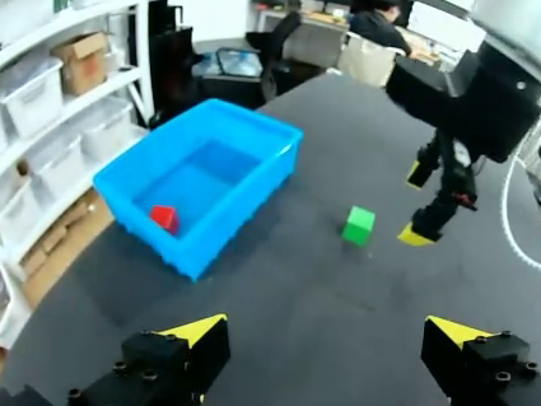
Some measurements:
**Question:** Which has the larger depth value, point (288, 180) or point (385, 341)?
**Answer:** point (288, 180)

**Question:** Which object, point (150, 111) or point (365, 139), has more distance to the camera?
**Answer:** point (150, 111)

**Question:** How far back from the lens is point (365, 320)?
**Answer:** about 24.6 cm

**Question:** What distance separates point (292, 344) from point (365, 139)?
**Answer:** about 40.8 cm

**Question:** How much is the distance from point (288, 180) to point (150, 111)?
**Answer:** about 133.7 cm

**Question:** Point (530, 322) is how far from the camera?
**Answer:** about 22.2 cm

